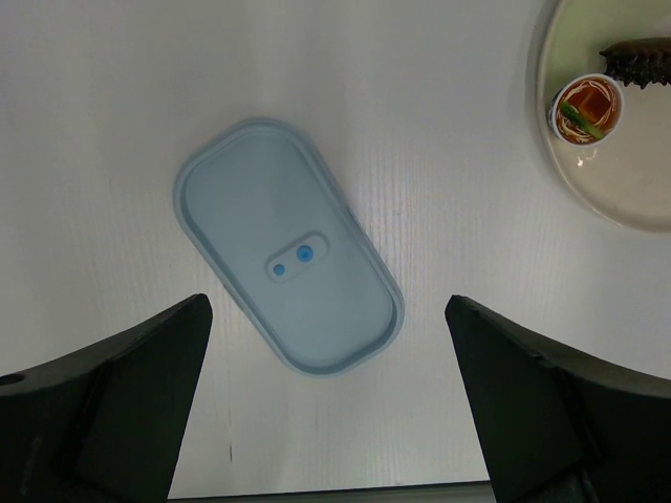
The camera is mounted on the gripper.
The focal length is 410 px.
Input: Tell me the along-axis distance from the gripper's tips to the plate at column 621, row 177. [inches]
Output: 5.6 in
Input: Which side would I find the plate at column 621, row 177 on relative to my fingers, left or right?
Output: Right
